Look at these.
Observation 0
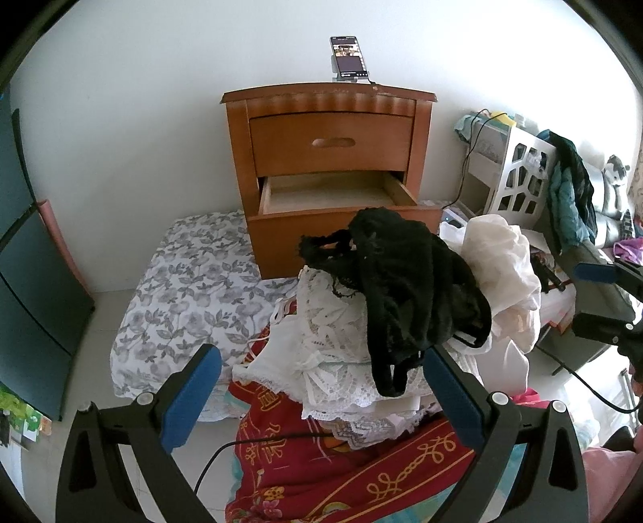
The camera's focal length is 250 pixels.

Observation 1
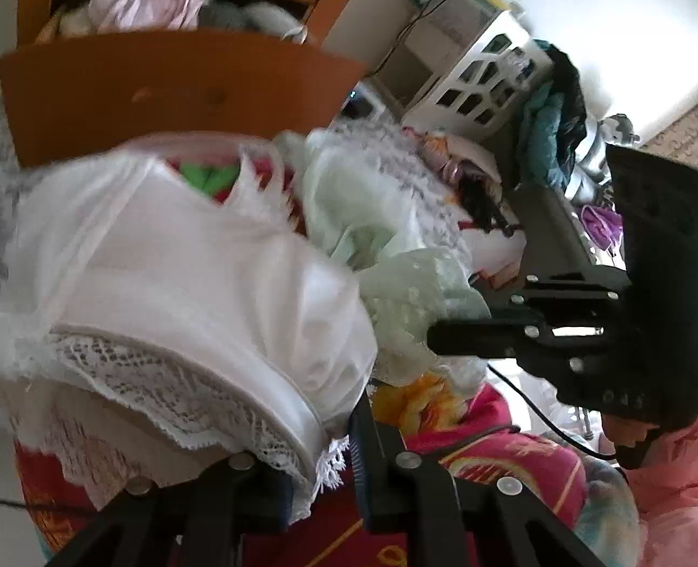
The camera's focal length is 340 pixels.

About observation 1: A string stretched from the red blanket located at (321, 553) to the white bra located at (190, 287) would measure 12 cm.
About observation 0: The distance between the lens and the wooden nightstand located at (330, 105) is 44 cm.
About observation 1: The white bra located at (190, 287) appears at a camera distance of 9 cm.
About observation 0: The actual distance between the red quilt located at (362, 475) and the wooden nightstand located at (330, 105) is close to 61 cm.
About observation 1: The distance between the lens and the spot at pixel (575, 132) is 84 cm.
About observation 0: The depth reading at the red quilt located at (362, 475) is 16 cm.
